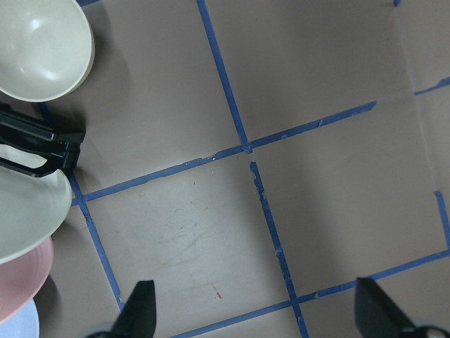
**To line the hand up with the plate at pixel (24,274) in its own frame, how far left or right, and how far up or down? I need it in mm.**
260 millimetres to the left, then 94 millimetres down

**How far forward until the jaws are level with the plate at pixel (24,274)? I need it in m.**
0.227 metres

